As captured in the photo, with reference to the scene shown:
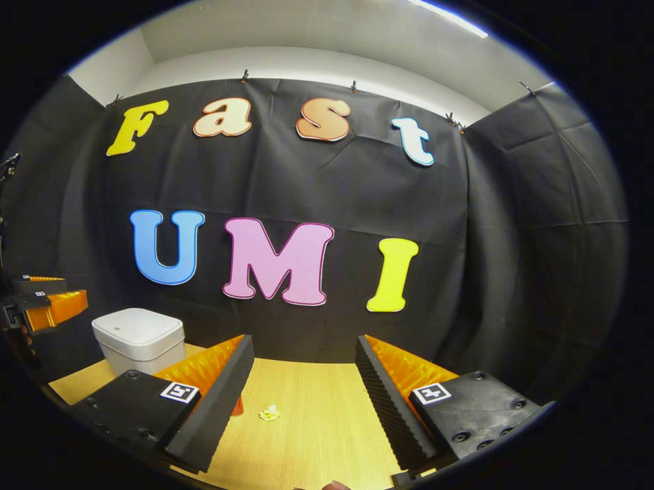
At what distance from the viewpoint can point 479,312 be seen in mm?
686

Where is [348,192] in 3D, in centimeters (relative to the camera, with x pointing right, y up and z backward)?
(7.5, 20.1, -71.6)

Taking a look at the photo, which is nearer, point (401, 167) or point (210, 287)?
point (210, 287)

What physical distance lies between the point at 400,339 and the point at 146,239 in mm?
1069

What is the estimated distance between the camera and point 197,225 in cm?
63.6

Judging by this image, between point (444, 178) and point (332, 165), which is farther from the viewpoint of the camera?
point (444, 178)

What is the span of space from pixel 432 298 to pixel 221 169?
0.96 meters

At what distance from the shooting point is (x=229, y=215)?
658 mm

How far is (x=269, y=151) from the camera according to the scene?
26.25 inches

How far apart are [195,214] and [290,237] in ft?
1.12

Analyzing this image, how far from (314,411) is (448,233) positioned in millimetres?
852

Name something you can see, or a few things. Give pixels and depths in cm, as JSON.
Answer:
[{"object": "crumpled paper", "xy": [269, 412], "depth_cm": 41.2}]

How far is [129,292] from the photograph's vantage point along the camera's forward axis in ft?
1.88

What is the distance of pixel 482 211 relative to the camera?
2.466 ft

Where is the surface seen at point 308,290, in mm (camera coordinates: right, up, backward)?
(-57, -171, -701)

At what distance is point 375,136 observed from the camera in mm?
741

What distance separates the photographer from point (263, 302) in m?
0.69
